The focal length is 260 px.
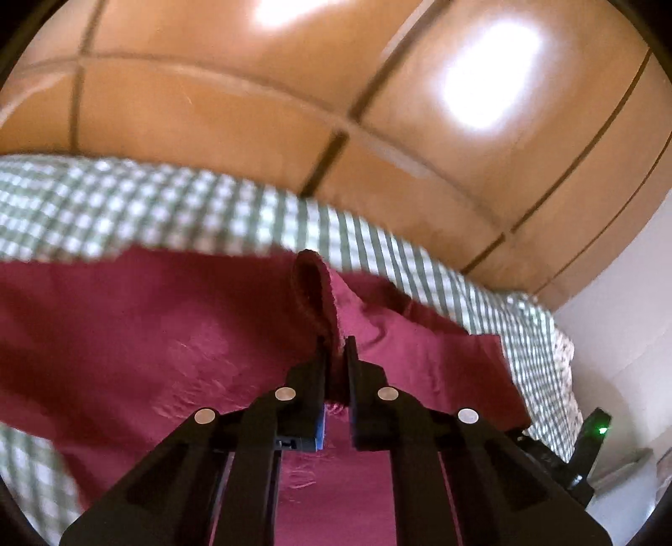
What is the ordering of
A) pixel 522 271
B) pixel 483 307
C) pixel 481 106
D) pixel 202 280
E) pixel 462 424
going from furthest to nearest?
pixel 522 271
pixel 483 307
pixel 481 106
pixel 202 280
pixel 462 424

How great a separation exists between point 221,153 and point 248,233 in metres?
0.144

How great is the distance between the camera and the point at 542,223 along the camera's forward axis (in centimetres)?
46.1

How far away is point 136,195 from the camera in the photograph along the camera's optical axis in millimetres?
214

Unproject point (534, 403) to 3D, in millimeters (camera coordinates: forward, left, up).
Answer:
(405, -446, -275)

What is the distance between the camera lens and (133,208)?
207 millimetres

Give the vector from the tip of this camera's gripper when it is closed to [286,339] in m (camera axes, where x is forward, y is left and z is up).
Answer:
(0.072, 0.040, -0.012)

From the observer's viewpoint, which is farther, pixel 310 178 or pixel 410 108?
pixel 310 178

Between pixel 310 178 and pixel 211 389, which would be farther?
pixel 310 178

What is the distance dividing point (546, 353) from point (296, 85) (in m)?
0.870

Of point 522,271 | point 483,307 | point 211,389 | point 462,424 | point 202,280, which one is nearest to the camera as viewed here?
point 462,424

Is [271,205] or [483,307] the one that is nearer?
[271,205]

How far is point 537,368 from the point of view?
1.613 ft

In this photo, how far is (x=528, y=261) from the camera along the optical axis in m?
0.577

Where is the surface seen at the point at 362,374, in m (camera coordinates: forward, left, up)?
(0.093, -0.010, -0.035)

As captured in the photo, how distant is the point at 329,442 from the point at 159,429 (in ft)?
0.406

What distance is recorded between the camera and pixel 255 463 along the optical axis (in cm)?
4.9

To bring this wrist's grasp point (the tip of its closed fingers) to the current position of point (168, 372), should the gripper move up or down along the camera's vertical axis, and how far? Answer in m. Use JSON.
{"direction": "down", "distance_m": 0.028}

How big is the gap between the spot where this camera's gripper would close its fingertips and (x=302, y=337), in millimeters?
83

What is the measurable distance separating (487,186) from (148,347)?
20.47 inches

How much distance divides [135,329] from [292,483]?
0.526 feet

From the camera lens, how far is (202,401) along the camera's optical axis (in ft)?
0.477

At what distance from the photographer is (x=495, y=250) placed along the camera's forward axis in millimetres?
526

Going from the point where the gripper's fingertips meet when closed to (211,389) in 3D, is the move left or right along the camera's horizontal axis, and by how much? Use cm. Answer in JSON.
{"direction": "left", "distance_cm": 8.7}

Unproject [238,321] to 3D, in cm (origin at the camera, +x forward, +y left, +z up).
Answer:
(19.3, 7.8, -3.1)

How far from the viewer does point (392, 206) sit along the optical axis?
41.0cm

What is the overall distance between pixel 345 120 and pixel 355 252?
0.178 metres
